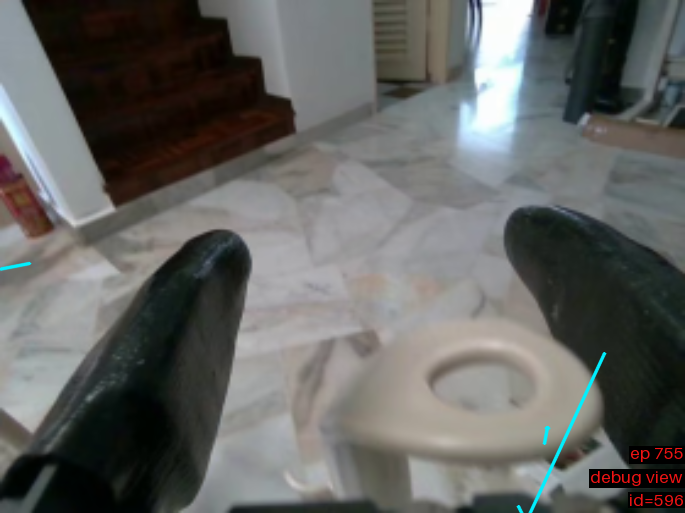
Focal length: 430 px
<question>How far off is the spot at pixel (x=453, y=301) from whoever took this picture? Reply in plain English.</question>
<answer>The depth is 110.4 centimetres.</answer>
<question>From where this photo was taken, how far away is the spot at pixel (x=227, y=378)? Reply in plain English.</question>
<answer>8.6 centimetres, roughly.</answer>
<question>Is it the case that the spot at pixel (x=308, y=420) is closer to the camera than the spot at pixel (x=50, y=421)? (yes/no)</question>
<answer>no</answer>
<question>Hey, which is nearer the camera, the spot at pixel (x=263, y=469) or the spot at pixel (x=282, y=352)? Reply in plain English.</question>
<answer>It looks like the spot at pixel (x=263, y=469) is nearer.</answer>
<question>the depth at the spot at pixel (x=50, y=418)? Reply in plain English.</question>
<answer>7.5 centimetres from the camera.</answer>
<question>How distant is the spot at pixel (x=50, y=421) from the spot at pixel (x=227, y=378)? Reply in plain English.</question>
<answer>Close to 2.9 centimetres.</answer>
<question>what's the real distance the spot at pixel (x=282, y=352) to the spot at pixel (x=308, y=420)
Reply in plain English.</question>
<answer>Roughly 19.5 centimetres.</answer>
